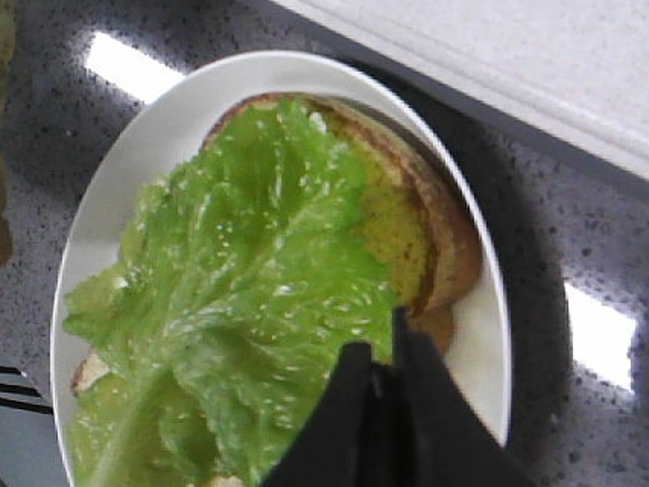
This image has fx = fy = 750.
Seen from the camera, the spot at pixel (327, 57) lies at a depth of 10 inches.
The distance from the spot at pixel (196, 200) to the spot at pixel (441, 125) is 3 inches.
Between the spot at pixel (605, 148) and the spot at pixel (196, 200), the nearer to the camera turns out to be the spot at pixel (605, 148).
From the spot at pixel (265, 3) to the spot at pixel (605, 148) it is 5 inches.
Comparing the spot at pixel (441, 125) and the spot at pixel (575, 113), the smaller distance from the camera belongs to the spot at pixel (575, 113).
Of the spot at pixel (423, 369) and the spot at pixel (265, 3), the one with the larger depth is the spot at pixel (265, 3).
